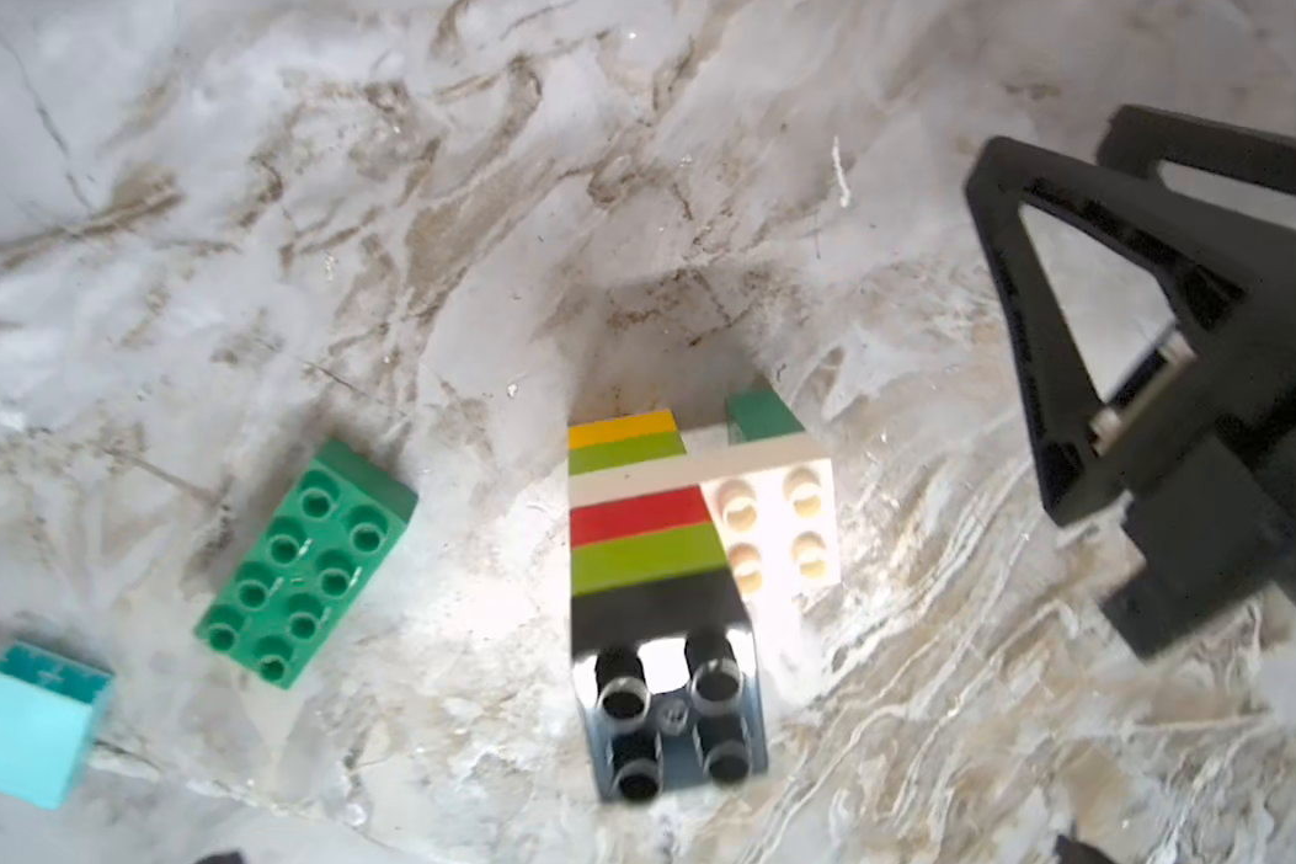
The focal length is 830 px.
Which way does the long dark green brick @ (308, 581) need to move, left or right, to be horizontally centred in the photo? Right.
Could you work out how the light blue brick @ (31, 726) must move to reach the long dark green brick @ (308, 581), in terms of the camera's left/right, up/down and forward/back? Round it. Right 3 inches; up 2 inches; back 0 inches.
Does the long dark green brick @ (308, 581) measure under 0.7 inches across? Nope.
